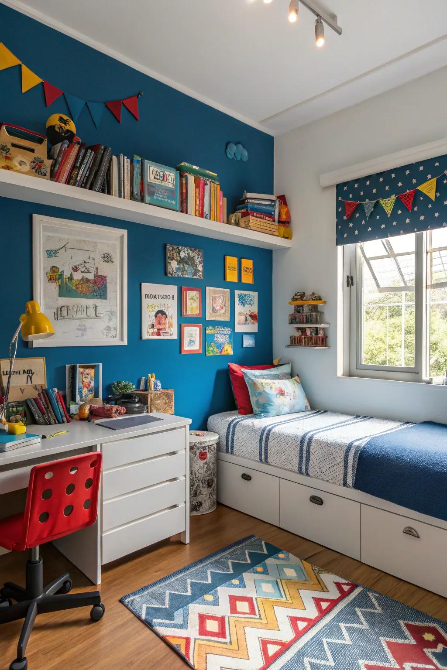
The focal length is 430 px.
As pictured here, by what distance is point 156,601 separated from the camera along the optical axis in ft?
6.42

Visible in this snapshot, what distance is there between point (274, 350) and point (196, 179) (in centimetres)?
166

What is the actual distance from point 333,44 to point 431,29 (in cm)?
55

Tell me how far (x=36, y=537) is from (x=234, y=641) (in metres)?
0.90

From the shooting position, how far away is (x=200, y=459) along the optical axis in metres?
2.89

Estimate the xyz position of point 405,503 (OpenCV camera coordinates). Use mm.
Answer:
(884, 821, 2074)

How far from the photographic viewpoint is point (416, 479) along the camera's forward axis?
2.04 meters

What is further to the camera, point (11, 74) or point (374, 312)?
point (374, 312)

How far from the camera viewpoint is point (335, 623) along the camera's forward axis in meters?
1.82

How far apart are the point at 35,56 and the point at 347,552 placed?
3282mm

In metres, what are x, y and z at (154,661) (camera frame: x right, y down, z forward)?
(-0.26, 1.24, 1.62)

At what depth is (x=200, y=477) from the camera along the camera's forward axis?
2887mm

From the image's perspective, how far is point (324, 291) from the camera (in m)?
3.48

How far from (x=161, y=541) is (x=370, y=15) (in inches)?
127

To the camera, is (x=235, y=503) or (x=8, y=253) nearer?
(x=8, y=253)

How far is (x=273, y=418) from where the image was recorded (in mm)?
3076

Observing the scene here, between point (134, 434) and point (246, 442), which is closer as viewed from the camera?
point (134, 434)

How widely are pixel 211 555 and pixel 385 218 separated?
249 cm

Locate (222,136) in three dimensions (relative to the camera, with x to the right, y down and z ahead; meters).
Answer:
(-0.01, -1.60, 3.43)

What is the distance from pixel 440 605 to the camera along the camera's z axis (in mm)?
1941

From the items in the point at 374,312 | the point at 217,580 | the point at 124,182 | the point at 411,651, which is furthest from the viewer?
the point at 374,312

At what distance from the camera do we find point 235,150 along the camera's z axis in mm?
3494

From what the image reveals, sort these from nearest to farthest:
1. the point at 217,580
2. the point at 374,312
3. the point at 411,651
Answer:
the point at 411,651, the point at 217,580, the point at 374,312
